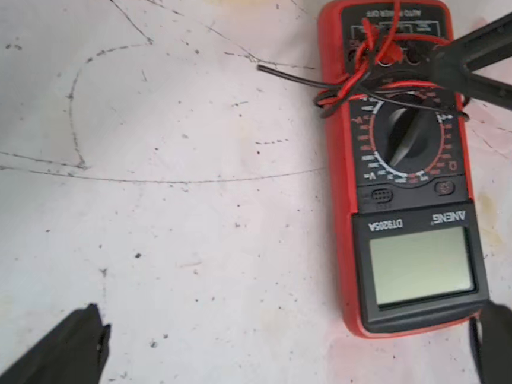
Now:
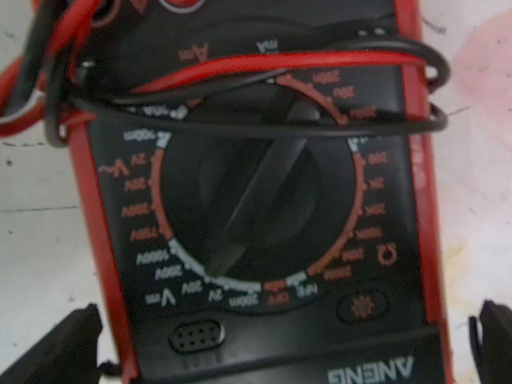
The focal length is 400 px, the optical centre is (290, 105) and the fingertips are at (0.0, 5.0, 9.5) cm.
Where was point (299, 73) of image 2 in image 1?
[422, 91]
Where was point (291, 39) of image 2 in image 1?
[419, 78]
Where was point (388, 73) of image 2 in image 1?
[450, 95]
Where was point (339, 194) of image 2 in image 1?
[436, 138]
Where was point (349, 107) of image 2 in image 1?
[440, 105]
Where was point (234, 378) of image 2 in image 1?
[396, 215]
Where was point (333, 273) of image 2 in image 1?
[433, 172]
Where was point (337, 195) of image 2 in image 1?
[435, 139]
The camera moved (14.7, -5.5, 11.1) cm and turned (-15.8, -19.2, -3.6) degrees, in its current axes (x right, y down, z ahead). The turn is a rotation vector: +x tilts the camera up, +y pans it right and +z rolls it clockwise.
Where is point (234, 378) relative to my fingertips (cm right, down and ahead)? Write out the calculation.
Same point in image 1: (396, 215)
Lens distortion: small
Corrected for the turn = (396, 215) rotated by (15.8, 19.2, 3.6) degrees = (547, 121)
Disparity in x = 547 − 234 = 313 px
Pixels from centre = 547 − 290 = 257 px
Depth = (focal length × move right − pixels from centre × move ahead) ÷ disparity = (400 × 14.7 − 257 × 11.1) ÷ 313 = (5880 − 2852.7) ÷ 313 = 3027.3 ÷ 313 = 9.7 cm
Right of the camera ≈ -1.3 cm
Down from the camera ≈ 6.2 cm
Offset = (right, down, depth) − fingertips = (-1.3, 6.2, 9.7) − (0.0, 5.0, 9.5) = (-1.3, 1.2, 0.2) cm
Between the fingers? maybe
